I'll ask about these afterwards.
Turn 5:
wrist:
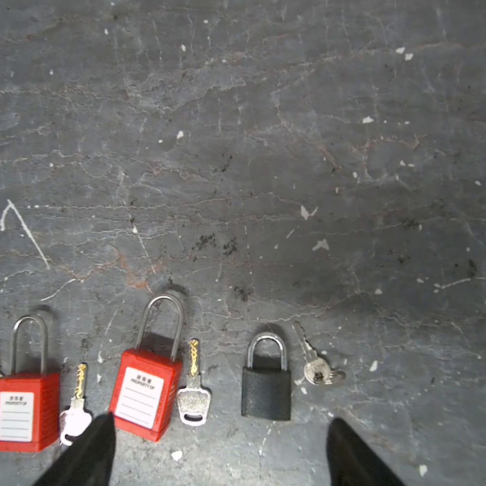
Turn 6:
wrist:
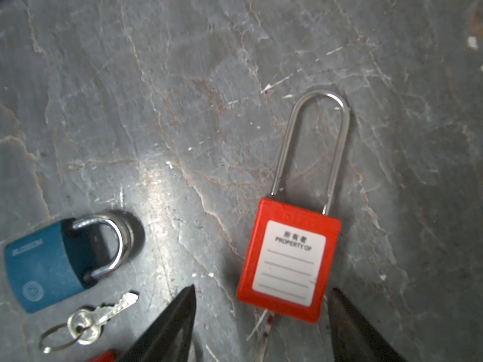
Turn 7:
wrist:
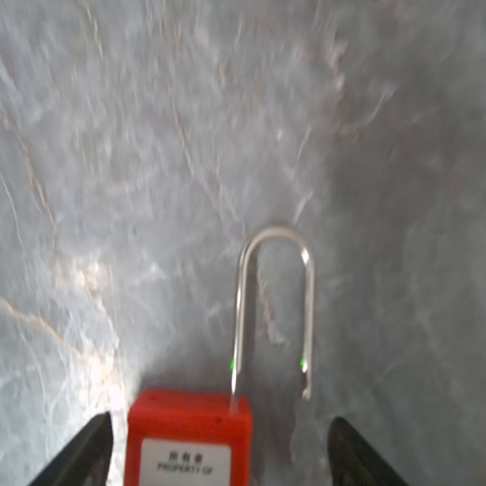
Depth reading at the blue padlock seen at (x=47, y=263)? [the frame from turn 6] 105mm
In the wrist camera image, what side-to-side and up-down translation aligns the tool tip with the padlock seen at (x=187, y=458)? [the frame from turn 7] left 9mm, then down 7mm
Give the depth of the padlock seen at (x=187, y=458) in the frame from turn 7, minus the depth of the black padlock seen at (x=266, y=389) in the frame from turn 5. -99mm
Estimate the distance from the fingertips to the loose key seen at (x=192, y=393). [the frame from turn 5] 124mm
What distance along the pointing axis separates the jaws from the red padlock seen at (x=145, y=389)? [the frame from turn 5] 79mm
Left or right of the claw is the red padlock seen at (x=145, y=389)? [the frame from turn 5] left
